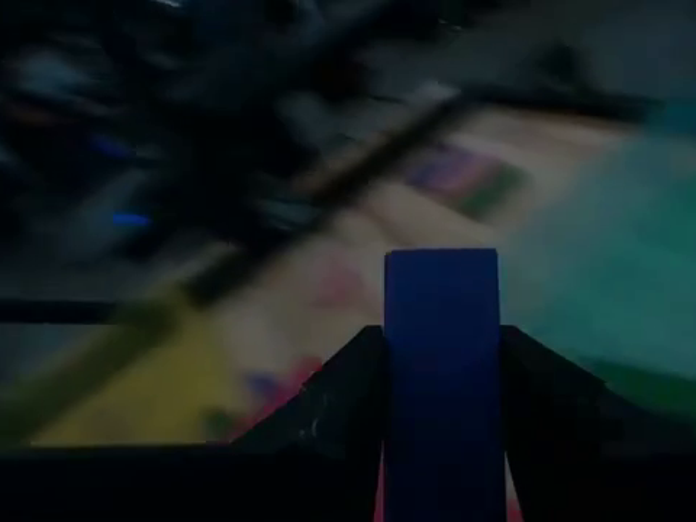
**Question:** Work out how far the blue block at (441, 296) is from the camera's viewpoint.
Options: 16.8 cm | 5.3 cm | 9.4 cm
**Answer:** 9.4 cm

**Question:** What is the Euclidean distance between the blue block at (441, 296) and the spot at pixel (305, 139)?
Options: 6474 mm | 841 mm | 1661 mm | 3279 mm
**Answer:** 841 mm

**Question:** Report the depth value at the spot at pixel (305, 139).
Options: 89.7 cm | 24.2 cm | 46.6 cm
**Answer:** 89.7 cm

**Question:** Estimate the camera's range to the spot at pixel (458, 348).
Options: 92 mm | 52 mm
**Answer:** 92 mm

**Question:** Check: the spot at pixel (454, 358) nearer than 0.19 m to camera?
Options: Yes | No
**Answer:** Yes

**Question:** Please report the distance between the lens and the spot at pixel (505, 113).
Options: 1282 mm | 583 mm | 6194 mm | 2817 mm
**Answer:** 583 mm

